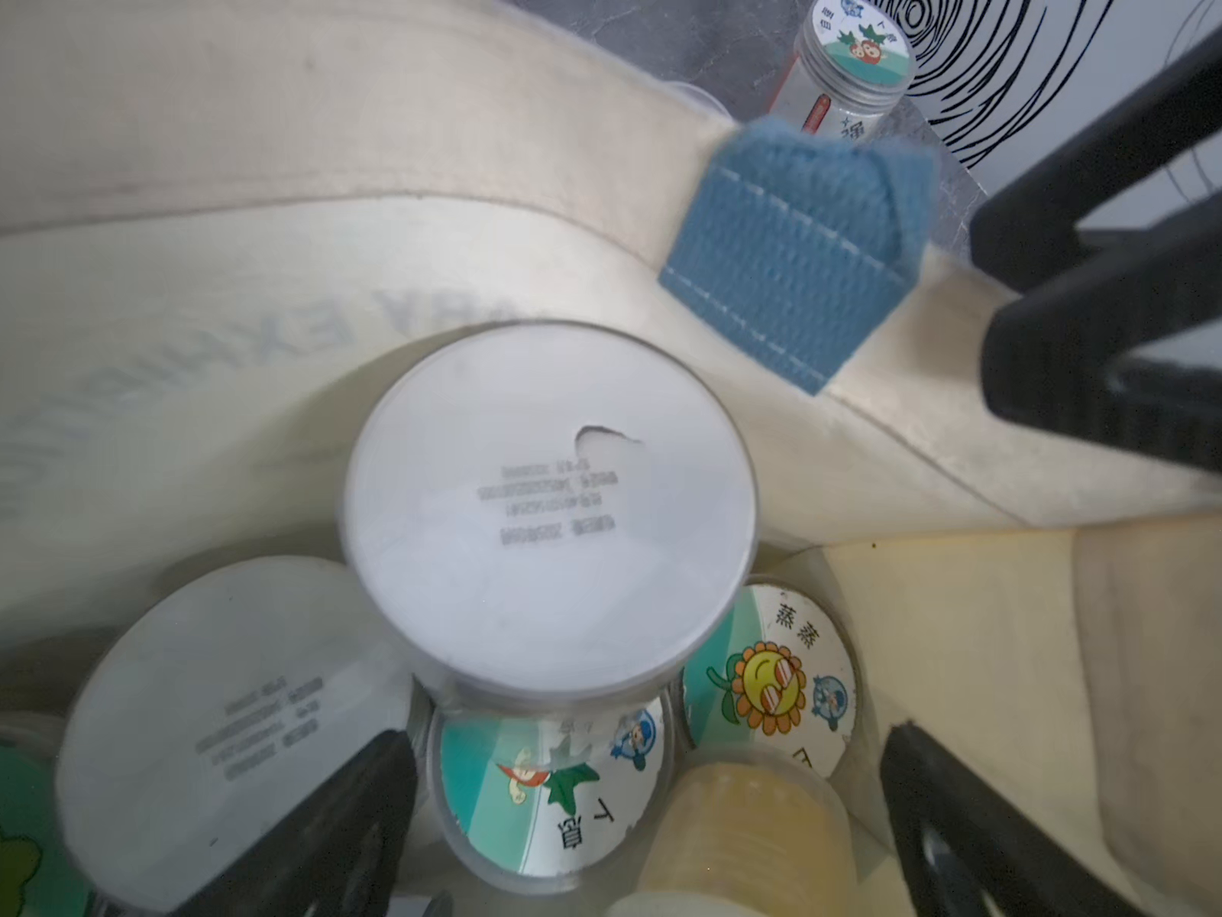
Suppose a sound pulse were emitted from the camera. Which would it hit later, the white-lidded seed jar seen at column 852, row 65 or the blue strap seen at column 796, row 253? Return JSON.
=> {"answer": "the white-lidded seed jar"}
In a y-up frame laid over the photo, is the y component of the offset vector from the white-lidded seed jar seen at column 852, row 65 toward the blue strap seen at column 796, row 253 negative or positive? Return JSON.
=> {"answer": "negative"}
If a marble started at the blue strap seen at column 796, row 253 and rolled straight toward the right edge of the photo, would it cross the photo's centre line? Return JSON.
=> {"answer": "no"}
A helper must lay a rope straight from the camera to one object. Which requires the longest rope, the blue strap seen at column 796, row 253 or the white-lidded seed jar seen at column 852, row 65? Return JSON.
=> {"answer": "the white-lidded seed jar"}
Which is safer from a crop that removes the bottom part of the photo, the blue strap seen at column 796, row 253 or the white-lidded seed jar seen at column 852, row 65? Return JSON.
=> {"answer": "the white-lidded seed jar"}
